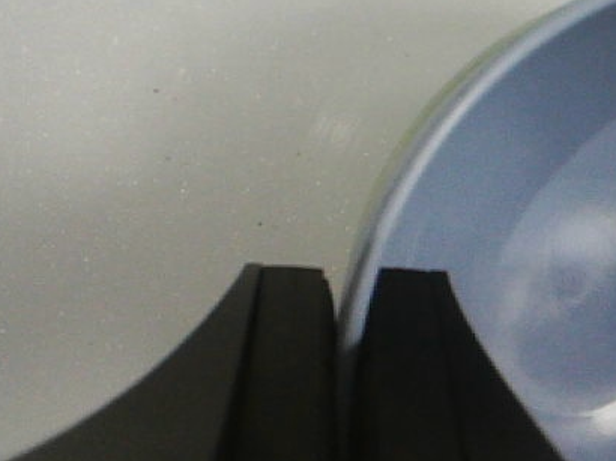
Q1. What's the distance to the spot at pixel (69, 20) from the camera position? Measure in centimeters.
A1. 18.9 centimeters.

Q2. the depth at the spot at pixel (496, 0)? Measure in centimeters.
A2. 19.3 centimeters.

Q3. What depth does the camera see the spot at pixel (358, 368) at? Measure in centimeters.
A3. 9.9 centimeters.

